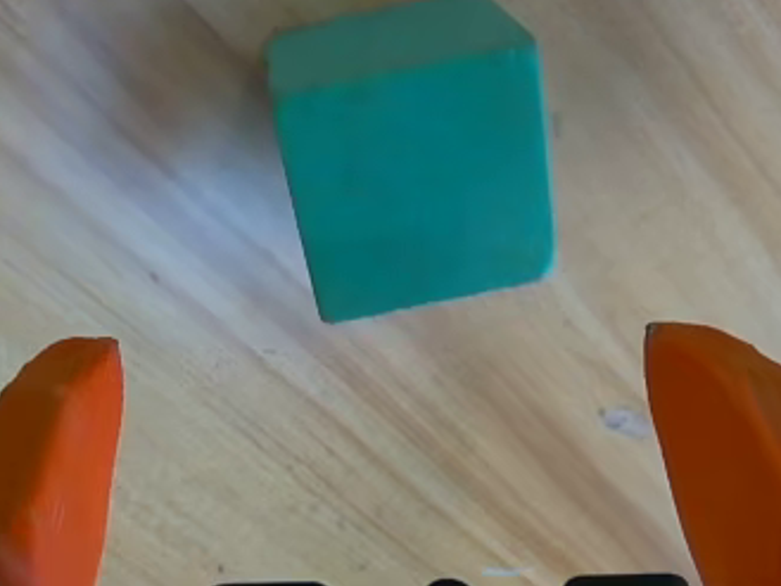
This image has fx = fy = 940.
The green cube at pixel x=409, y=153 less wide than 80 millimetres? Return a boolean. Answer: True
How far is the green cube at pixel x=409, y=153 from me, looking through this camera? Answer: I'd say 5.6 inches.
